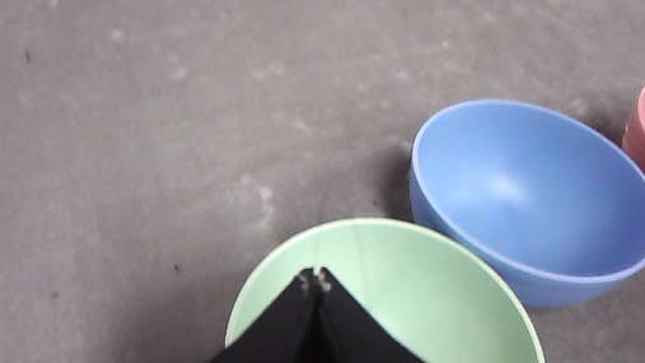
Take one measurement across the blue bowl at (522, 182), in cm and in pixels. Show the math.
Actual size ≈ 14.5 cm
Edges: (430, 118), (634, 273)
Size in pixels = √((634 − 430)² + (273 − 118)²) = 256 px
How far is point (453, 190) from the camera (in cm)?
41.2
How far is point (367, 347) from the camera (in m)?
0.092
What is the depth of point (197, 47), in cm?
53.0
